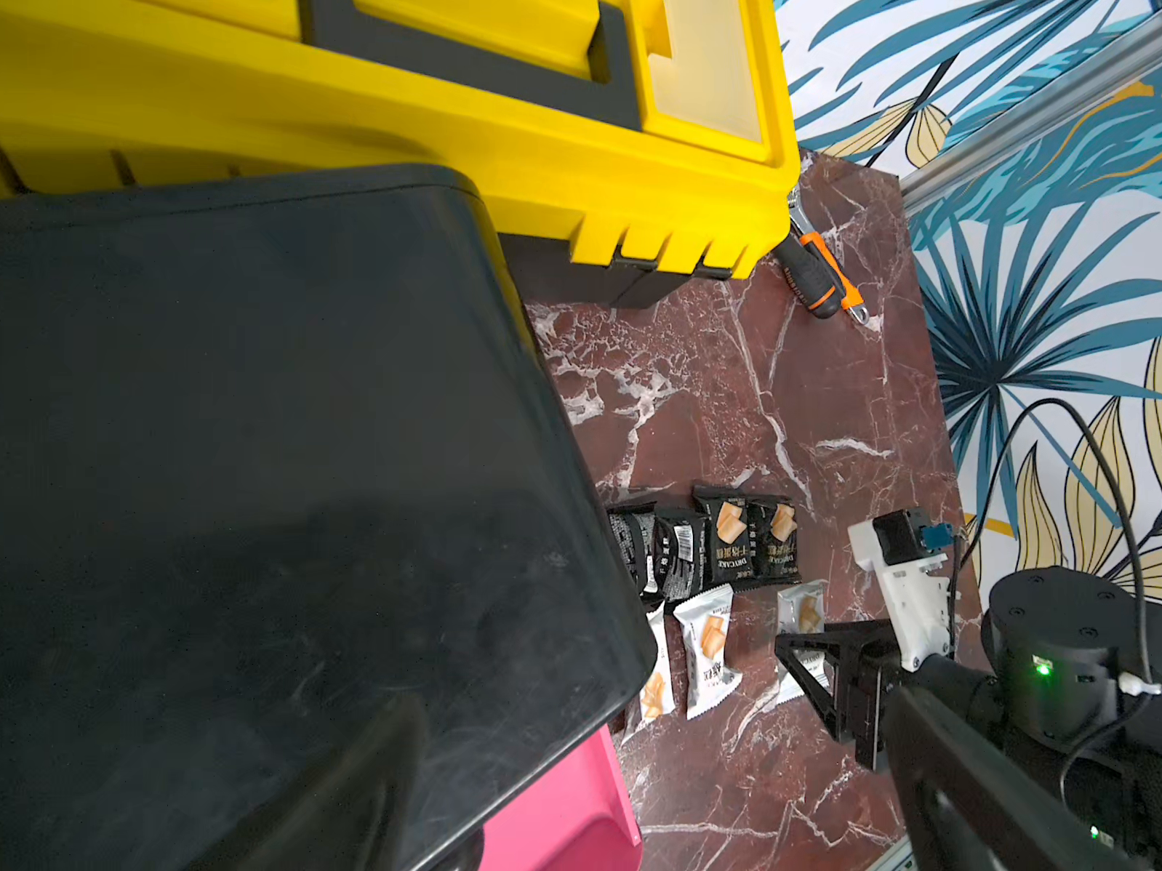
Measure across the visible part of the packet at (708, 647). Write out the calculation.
Physical span ≈ 8.5 cm
Opposite edges: (702, 593), (716, 705)
Span in pixels = √((716 − 702)² + (705 − 593)²) = 113 px
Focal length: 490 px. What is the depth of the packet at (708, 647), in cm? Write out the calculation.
Depth = focal length × physical span ÷ span in pixels = 490 × 8.5 ÷ 113 = 36.9 cm
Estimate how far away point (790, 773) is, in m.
0.435
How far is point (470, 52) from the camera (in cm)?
18.7
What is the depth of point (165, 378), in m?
0.125
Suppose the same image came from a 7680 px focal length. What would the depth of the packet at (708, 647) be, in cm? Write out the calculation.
Depth = focal length × physical span ÷ span in pixels = 7680 × 8.5 ÷ 113 = 577.7 cm
